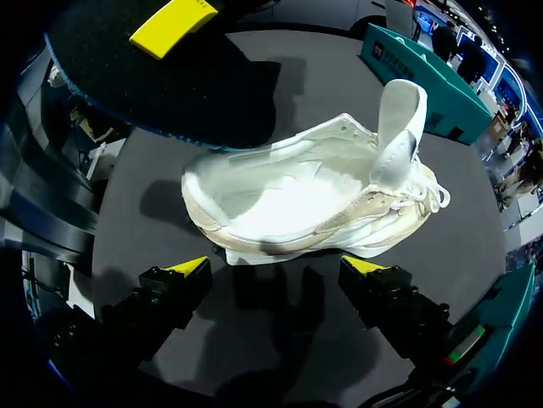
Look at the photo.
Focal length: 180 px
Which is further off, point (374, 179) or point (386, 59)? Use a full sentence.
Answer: Given point (374, 179) and point (386, 59), the farther one from the lens is point (386, 59).
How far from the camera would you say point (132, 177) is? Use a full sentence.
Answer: From the lens, point (132, 177) is about 233 mm away.
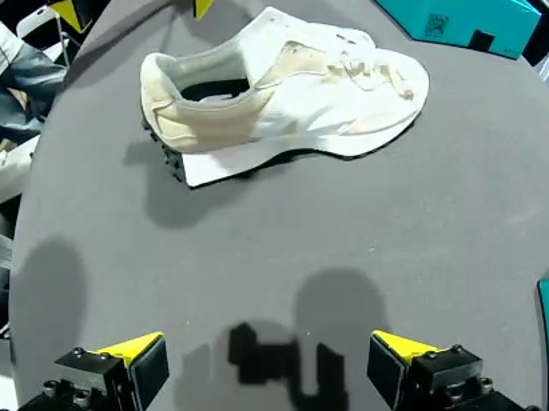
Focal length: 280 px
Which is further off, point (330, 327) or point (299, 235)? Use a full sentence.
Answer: Given point (330, 327) and point (299, 235), the farther one from the lens is point (299, 235).
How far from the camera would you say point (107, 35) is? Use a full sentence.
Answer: From the lens, point (107, 35) is about 449 mm away.
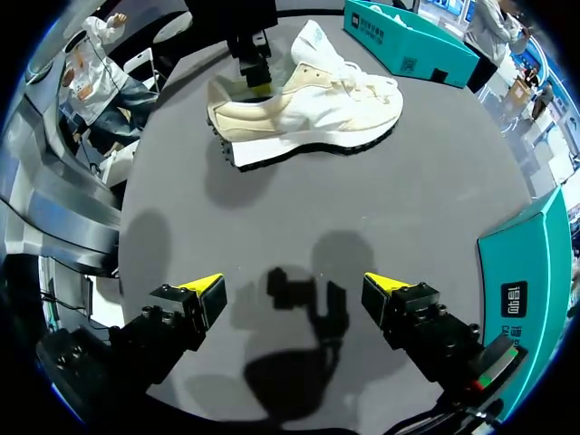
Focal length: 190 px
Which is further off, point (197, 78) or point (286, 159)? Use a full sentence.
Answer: Given point (197, 78) and point (286, 159), the farther one from the lens is point (197, 78).
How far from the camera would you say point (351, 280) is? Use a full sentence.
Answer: From the lens, point (351, 280) is about 207 mm away.
